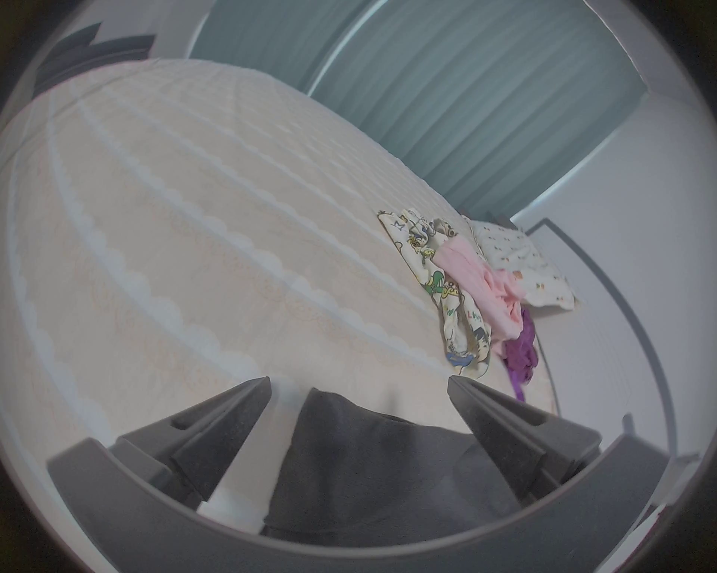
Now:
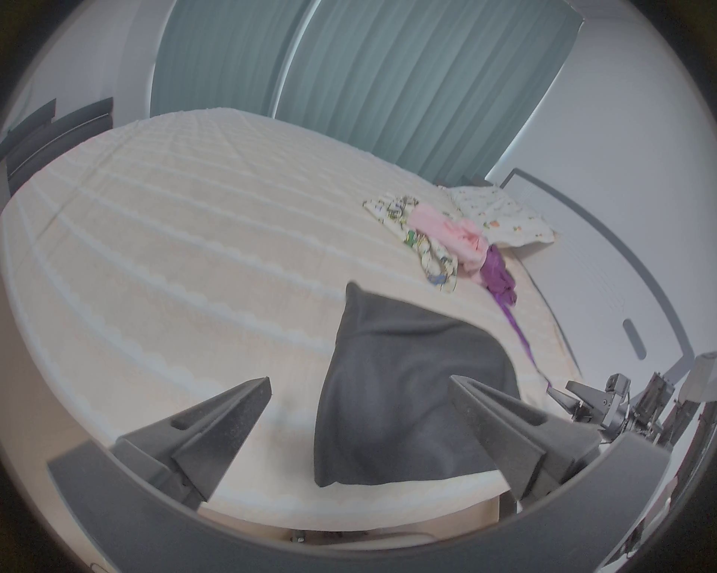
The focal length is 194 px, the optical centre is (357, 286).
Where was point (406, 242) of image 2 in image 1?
[426, 287]
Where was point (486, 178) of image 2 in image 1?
[512, 220]
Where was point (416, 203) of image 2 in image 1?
[451, 234]
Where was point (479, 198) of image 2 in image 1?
[504, 240]
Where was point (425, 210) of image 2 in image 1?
[463, 249]
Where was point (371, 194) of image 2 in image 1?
[392, 204]
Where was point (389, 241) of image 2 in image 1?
[403, 281]
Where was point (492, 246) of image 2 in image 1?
[523, 312]
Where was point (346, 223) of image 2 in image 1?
[346, 237]
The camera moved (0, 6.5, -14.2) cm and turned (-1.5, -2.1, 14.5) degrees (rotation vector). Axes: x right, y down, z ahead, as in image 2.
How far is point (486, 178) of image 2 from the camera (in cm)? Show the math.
Same point in image 1: (512, 220)
Lens distortion: too large to triangulate
Depth ≈ 130.7 cm
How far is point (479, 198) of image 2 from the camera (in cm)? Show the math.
Same point in image 1: (504, 240)
Lens distortion: too large to triangulate
Depth ≈ 98.3 cm
